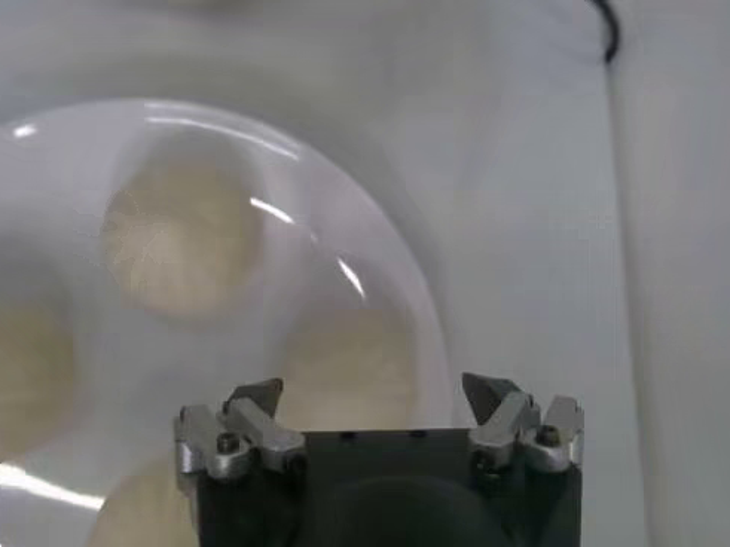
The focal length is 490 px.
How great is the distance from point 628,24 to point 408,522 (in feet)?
1.381

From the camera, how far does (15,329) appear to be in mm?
252

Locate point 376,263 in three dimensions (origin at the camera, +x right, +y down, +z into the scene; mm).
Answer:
(7, -6, 295)

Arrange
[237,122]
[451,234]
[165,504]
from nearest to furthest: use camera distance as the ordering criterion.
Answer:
[165,504] → [237,122] → [451,234]

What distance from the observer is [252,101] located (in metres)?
0.312

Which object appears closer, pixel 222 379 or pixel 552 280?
pixel 222 379

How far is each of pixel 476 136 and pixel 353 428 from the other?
213mm

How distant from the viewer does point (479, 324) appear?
0.317 meters

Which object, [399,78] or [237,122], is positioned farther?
[399,78]

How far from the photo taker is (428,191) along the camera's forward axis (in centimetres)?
32.7

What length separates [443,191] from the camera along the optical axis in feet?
1.080

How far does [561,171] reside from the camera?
13.89 inches

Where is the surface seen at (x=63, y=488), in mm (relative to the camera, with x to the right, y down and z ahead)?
(-155, 110, 246)

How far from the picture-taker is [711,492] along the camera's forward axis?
329mm

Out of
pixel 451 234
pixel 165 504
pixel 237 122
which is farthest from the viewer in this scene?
pixel 451 234

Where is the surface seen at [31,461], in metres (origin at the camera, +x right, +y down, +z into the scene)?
(-0.170, 0.096, 0.245)

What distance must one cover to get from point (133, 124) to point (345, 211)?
0.128m

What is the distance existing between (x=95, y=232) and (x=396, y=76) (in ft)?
0.706

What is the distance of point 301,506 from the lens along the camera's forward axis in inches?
5.27

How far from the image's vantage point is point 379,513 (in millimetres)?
127

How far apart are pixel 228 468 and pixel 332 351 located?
146 millimetres

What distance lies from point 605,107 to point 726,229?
0.430ft

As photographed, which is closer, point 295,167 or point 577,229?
point 295,167
